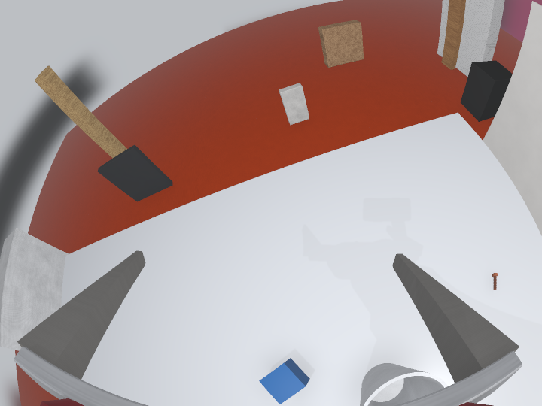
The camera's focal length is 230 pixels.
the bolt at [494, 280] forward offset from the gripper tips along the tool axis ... 6.6 cm
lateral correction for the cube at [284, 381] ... right 1.5 cm
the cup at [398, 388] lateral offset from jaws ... right 14.2 cm
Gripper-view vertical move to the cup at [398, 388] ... down
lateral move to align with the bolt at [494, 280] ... right 28.4 cm
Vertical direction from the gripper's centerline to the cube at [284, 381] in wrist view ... down
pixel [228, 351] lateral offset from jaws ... left 5.3 cm
